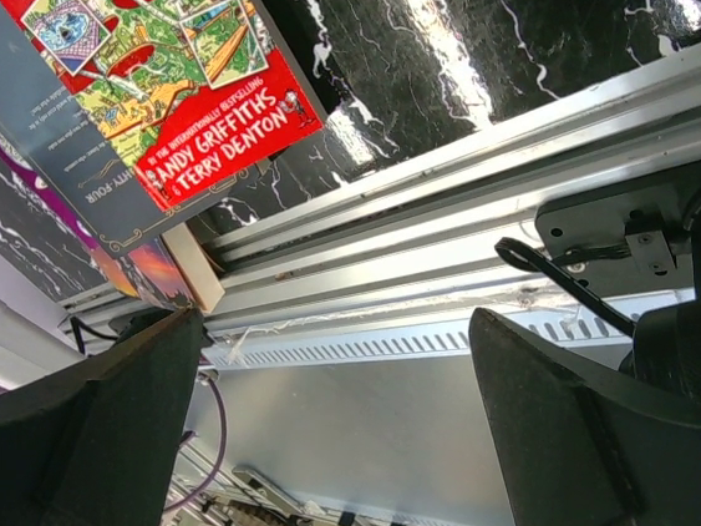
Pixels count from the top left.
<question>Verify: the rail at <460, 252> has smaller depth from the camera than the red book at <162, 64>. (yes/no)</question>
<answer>no</answer>
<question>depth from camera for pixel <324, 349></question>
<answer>roughly 48.5 centimetres</answer>
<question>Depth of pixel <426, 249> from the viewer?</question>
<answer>roughly 33.7 centimetres</answer>
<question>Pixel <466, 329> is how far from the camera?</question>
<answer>roughly 37.5 centimetres</answer>
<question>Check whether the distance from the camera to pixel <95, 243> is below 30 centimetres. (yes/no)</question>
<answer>no</answer>
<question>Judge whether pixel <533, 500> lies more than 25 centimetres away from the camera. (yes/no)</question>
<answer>no</answer>
